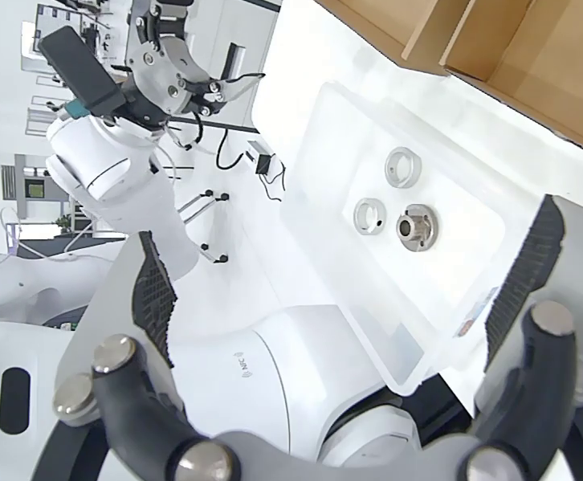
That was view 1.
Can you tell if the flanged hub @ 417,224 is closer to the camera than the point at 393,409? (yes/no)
Yes.
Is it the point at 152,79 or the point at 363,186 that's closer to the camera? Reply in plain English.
The point at 152,79 is closer to the camera.
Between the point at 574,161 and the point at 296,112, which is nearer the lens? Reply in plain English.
The point at 574,161, it seems.
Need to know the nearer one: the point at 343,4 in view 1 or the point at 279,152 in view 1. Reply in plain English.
It looks like the point at 343,4 in view 1 is nearer.
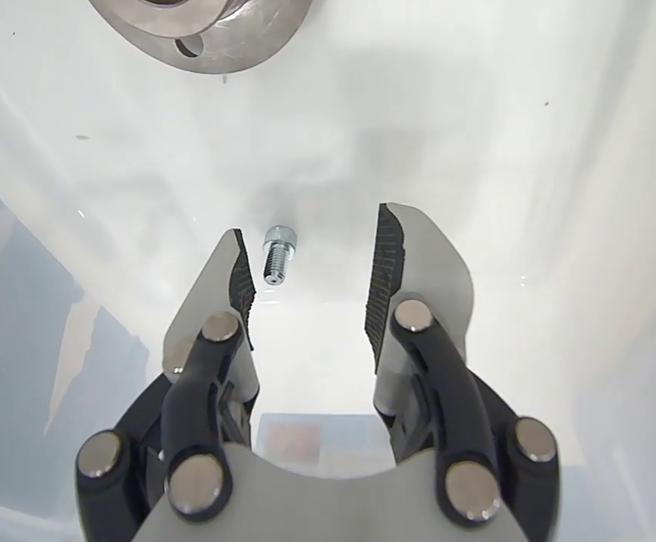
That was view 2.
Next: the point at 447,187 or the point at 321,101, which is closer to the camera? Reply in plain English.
It's the point at 321,101.
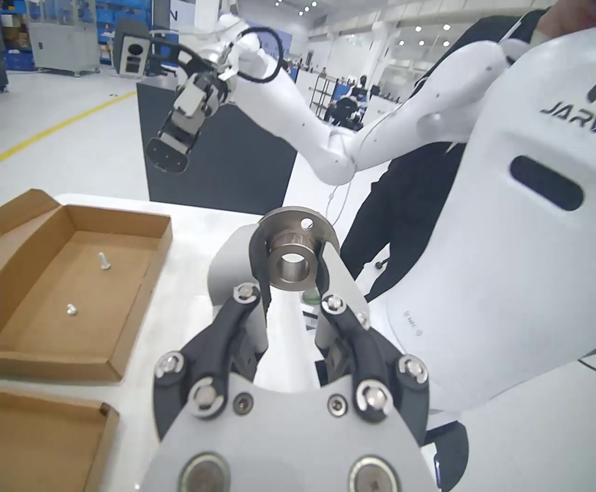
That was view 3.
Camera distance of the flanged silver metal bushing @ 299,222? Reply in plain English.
Somewhere near 4.8 inches.
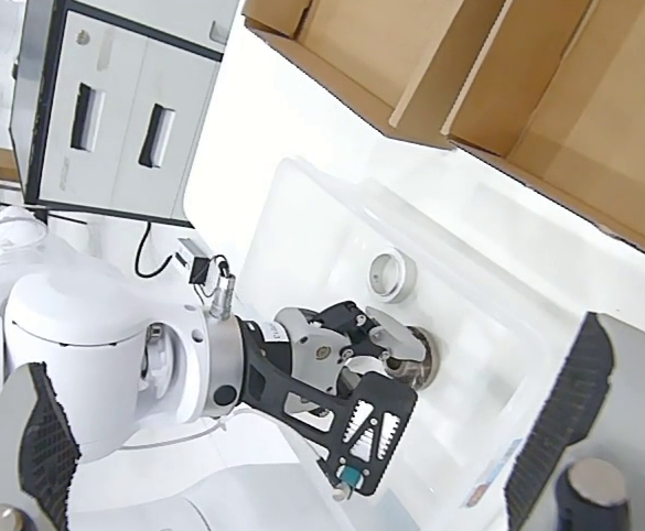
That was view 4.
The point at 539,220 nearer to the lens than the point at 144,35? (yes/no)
Yes.
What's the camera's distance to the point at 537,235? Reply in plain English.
Close to 14.8 inches.
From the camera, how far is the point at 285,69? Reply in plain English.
Looks like 26.0 inches.
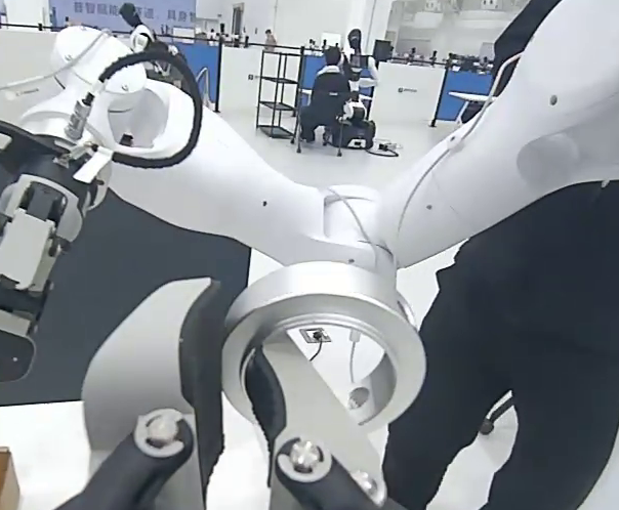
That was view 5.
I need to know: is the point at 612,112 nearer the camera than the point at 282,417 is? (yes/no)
No.
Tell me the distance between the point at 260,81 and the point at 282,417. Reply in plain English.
Around 253.5 inches.
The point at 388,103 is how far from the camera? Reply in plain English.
Depth: 267.1 inches.
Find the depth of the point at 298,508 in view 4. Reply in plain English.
Maybe 19.6 inches.
